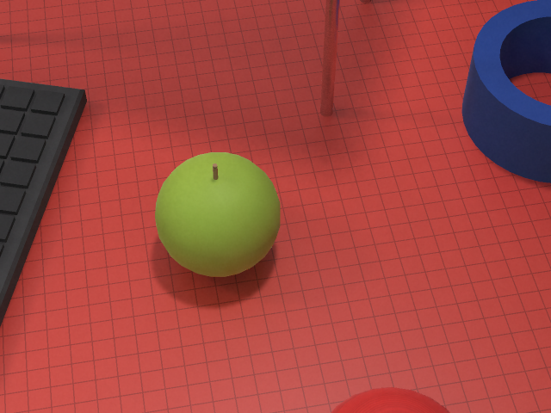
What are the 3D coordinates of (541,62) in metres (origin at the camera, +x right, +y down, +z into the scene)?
(0.169, -0.091, 0.677)

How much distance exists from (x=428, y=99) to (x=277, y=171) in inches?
4.38

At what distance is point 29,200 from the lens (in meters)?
0.603

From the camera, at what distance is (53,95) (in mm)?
648

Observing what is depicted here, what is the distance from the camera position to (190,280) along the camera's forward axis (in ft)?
1.928

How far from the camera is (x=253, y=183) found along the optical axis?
21.86 inches

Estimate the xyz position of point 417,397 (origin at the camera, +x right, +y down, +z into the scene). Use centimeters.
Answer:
(6.3, 8.5, 47.6)

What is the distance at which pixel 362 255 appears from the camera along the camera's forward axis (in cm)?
59.8

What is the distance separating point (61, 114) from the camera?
0.643m

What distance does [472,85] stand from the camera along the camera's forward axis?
0.631 metres

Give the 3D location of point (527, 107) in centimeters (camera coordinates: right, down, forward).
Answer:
(14.1, -5.5, 60.1)

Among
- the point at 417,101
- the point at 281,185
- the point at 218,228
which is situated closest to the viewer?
the point at 218,228

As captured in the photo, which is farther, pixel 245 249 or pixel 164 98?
pixel 164 98

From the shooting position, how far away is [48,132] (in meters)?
0.631

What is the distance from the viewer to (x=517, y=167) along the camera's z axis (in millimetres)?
629

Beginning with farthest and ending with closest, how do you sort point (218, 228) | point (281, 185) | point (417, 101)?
1. point (417, 101)
2. point (281, 185)
3. point (218, 228)

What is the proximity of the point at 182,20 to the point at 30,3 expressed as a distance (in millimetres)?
105

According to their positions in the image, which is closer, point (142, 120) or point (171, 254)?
point (171, 254)

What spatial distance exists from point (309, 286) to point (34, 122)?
0.634ft

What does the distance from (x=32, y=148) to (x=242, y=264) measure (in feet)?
0.503

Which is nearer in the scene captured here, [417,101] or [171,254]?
[171,254]

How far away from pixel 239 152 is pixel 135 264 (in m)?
0.099

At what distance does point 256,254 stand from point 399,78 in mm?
184
